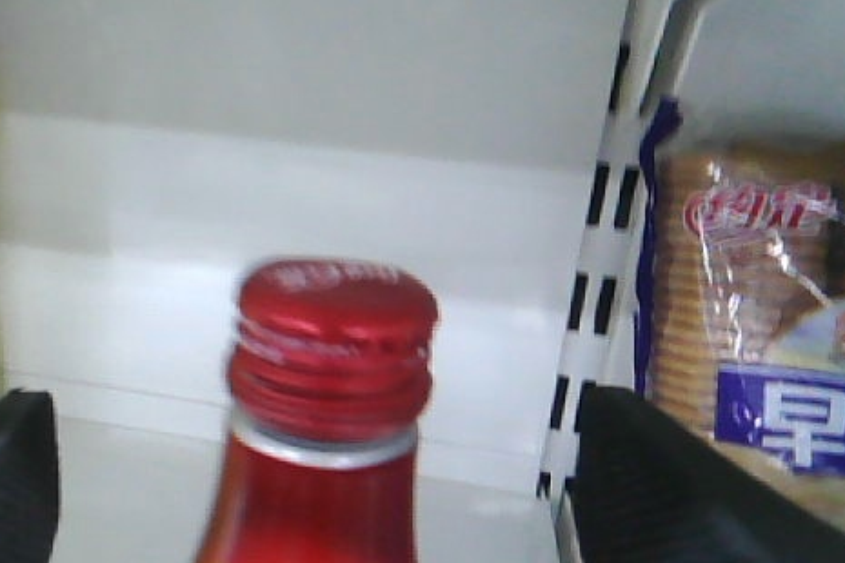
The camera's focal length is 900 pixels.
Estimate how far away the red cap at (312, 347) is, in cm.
11.4
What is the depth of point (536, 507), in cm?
41.1
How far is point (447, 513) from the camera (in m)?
0.400
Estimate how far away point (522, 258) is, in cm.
39.1
